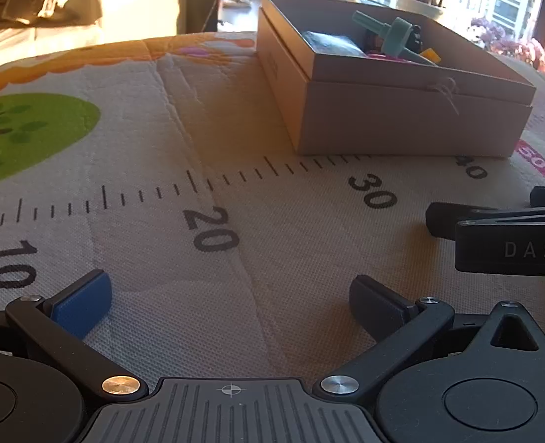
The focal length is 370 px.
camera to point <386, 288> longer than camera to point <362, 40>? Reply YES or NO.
NO
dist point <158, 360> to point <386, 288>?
About 8.6 cm
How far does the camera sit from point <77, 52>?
About 33.6 cm
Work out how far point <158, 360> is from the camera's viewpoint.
About 12.8 cm
